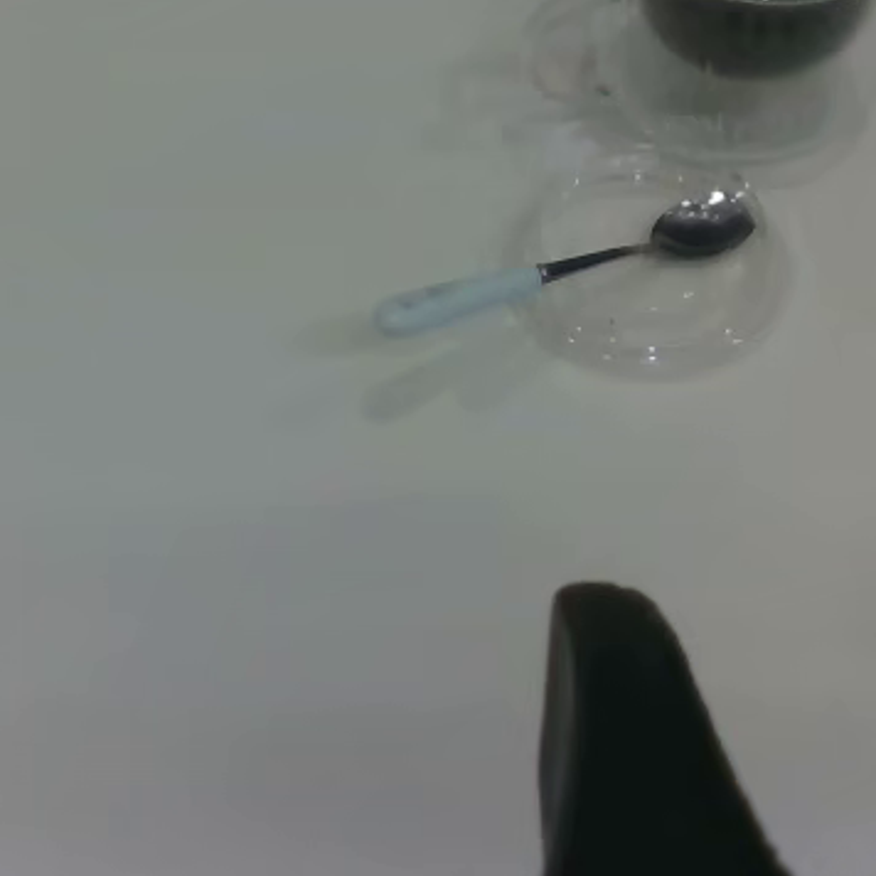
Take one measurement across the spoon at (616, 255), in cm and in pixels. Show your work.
Real size ≈ 13.2 cm
Opposite edges: (383, 333), (750, 211)
Size in the image = √((750 - 383)² + (333 - 211)²) = 387 px
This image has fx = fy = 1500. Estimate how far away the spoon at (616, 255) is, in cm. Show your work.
Distance = focal length · real size / size in the image = 1500 · 13.2 / 387 = 51.2 cm
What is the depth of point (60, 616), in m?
0.43
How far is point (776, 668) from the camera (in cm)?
40.4
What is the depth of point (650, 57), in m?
0.52
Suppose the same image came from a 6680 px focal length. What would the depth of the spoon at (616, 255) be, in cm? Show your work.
Distance = focal length · real size / size in the image = 6680 · 13.2 / 387 = 227.8 cm
